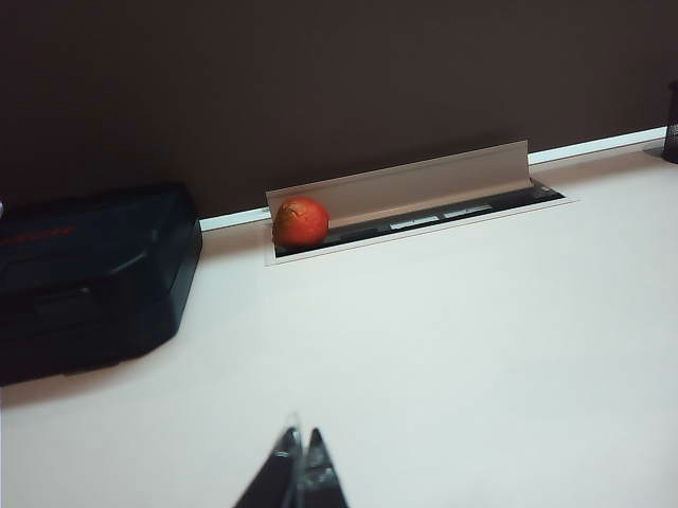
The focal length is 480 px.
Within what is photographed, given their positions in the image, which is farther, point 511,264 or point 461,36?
point 461,36

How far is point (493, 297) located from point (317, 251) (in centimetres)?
22.7

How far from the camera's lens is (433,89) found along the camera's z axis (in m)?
0.642

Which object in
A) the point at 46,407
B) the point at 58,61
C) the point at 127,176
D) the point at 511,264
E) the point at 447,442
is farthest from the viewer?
the point at 127,176

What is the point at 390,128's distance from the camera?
0.654 meters

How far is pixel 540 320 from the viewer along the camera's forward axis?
1.302 ft

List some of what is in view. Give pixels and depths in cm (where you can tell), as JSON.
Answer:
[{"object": "dark case", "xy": [90, 275], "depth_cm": 39.6}, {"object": "orange fruit", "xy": [302, 222], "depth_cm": 58.0}, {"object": "open cable tray", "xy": [424, 195]}]

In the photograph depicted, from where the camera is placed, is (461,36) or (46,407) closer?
(46,407)

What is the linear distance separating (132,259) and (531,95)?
0.557 metres

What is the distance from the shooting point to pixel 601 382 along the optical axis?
1.074 feet

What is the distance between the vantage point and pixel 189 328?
0.469 metres

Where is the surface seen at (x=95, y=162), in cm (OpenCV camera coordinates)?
(-31.5, -11.6, 60.4)

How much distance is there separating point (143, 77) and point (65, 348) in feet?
1.077

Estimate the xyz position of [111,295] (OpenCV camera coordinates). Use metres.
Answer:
(-0.198, 0.034, 0.405)

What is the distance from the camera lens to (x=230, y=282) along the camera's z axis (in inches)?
21.45

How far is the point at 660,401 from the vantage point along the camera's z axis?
1.001 ft

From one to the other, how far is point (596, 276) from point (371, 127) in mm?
344

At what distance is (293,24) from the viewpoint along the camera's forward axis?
575mm
